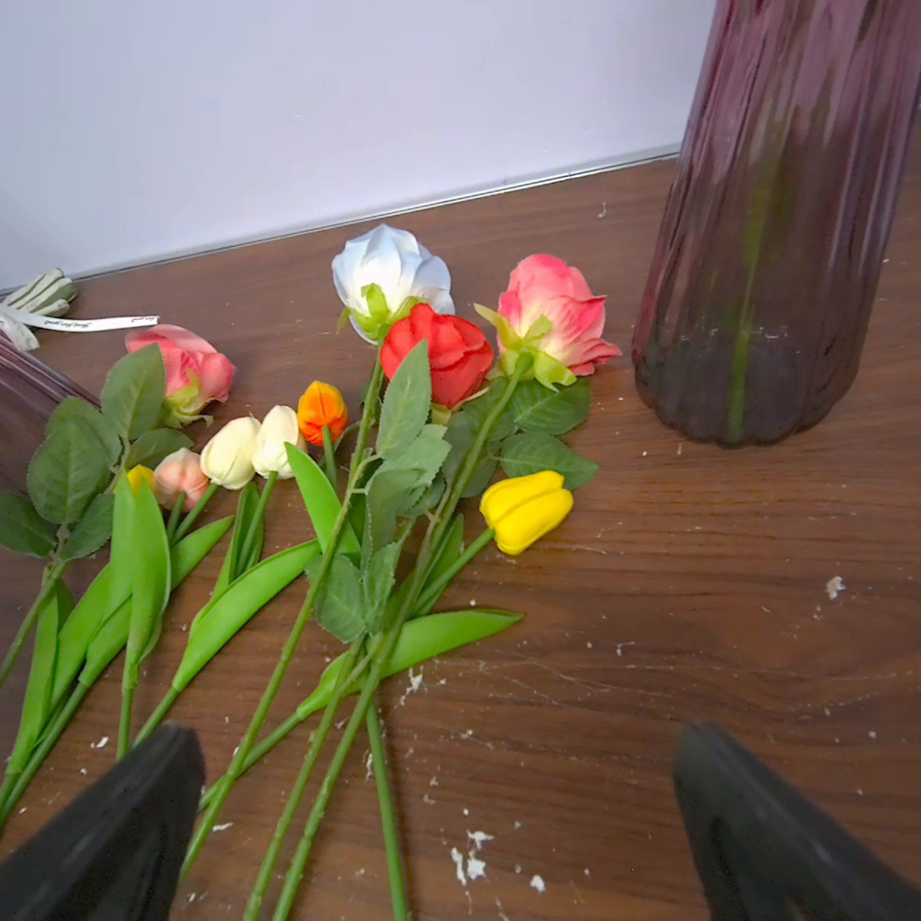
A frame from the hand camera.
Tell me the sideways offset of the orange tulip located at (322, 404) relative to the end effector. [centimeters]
Probably 6 cm to the left.

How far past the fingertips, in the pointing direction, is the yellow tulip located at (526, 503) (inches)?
Around 6 in to go.

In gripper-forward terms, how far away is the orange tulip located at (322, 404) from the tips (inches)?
Approx. 10 in.

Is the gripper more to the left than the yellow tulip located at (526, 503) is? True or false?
True.

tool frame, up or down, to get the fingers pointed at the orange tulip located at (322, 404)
In the end effector's frame, the vertical direction toward the orange tulip located at (322, 404) is down.

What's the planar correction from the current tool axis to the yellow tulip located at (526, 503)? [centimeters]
It's 5 cm to the right and 4 cm down.

